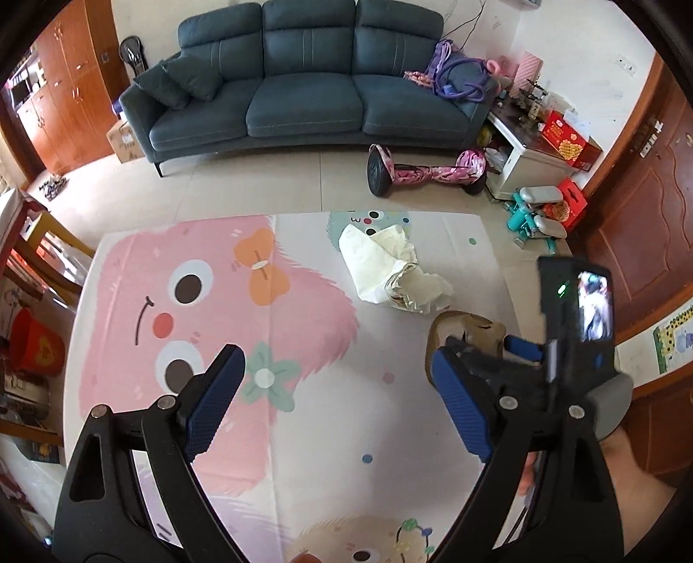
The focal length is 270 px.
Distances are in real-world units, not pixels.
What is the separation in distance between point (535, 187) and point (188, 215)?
200.9 centimetres

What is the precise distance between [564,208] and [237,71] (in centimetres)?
229.0

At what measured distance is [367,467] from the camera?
0.762 ft

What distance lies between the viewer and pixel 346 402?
26.9cm

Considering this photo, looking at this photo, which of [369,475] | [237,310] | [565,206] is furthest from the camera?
[565,206]

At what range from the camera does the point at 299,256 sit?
360 mm

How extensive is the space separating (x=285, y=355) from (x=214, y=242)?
201 millimetres

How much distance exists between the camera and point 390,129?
1.240 meters

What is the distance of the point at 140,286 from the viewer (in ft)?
1.053

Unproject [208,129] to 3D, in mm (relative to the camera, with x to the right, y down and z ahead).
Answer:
(-704, -764, 1147)

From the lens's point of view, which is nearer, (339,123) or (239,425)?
(239,425)

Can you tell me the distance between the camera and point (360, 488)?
21.9 cm

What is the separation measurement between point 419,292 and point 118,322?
1.401ft

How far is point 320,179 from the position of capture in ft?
4.593

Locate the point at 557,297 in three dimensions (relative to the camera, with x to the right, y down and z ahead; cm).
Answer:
(19.4, 2.2, 17.9)

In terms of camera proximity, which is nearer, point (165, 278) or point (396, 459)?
point (396, 459)

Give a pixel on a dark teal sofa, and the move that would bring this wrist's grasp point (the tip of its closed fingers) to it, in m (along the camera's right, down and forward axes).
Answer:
(303,82), offset (-0.224, -1.190, 1.181)

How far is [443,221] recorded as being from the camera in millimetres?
409
